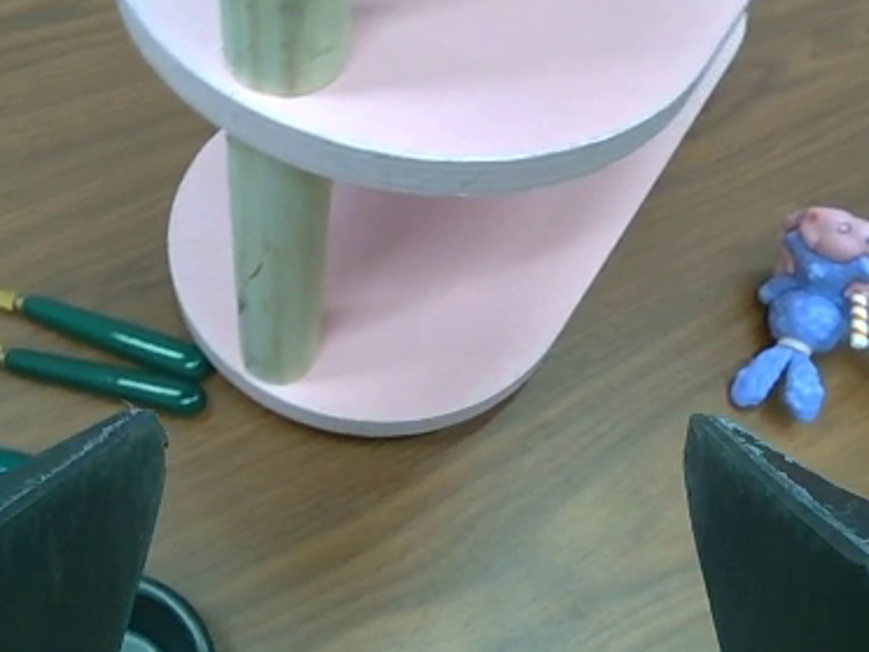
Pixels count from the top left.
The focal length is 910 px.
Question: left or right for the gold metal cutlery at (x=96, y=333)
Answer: Left, no doubt.

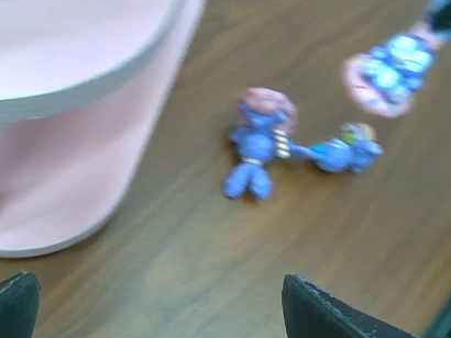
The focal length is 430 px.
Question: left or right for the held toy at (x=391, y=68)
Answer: Right, no doubt.

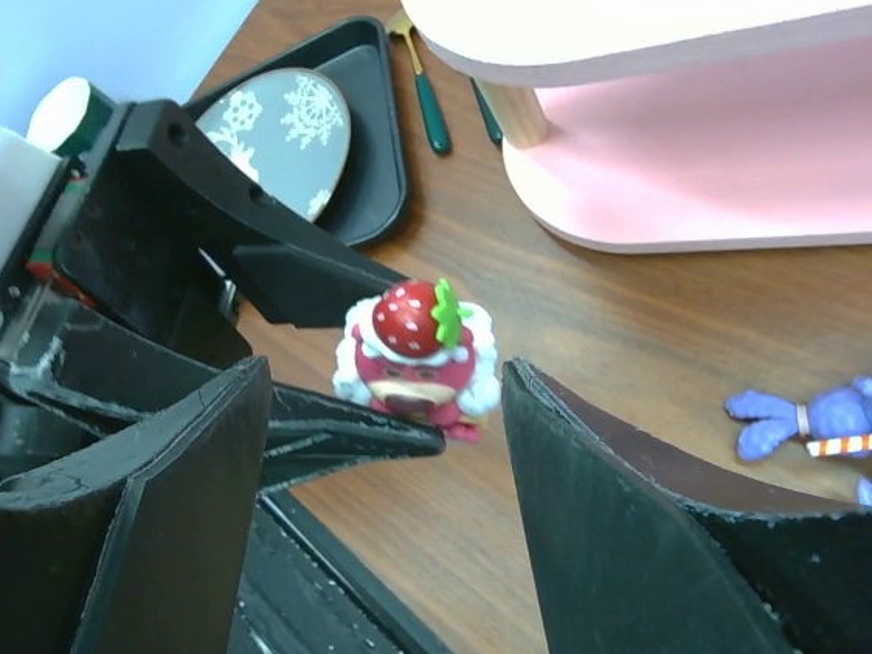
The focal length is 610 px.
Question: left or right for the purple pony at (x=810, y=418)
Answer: Right, no doubt.

